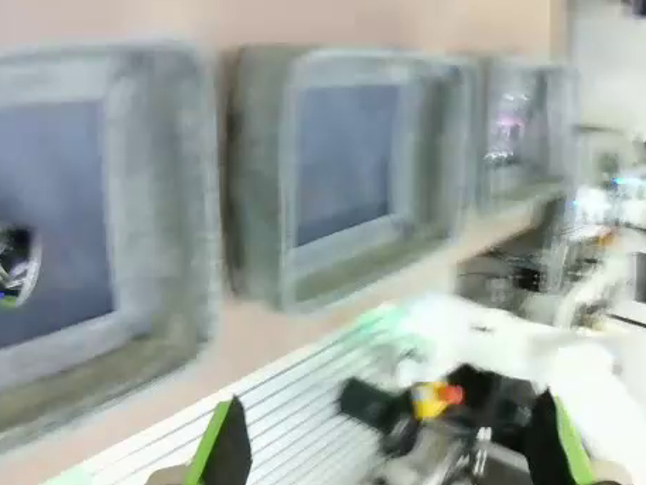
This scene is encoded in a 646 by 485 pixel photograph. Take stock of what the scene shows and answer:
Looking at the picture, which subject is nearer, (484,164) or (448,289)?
(484,164)

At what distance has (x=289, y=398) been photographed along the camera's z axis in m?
0.790

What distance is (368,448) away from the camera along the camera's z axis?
1.017 meters

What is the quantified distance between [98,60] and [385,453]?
100.6 cm

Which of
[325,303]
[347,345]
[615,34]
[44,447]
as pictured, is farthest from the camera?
[615,34]

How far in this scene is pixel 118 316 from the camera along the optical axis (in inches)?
14.78

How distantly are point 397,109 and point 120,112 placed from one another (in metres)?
0.335

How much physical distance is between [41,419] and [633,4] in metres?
2.755

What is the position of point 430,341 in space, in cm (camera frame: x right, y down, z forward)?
(20.4, 18.8, 94.6)

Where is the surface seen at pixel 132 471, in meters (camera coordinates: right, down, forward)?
(-0.252, 0.290, 0.586)

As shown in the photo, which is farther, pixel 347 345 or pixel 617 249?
pixel 617 249

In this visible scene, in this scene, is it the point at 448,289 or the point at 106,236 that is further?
the point at 448,289

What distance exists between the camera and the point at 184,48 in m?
0.285

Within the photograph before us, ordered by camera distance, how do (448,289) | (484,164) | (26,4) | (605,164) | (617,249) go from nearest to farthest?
(26,4), (484,164), (448,289), (605,164), (617,249)

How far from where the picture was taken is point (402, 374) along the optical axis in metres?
1.002

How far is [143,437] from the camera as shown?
1.949ft

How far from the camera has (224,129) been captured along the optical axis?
0.413 metres

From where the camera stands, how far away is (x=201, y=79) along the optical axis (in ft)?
0.985

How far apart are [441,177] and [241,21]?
307 mm

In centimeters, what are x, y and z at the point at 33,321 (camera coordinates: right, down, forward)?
(-21.0, 5.3, 32.6)

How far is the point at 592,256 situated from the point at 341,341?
169.7 centimetres

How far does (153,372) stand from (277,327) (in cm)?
20.6

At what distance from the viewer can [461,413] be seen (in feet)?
3.615
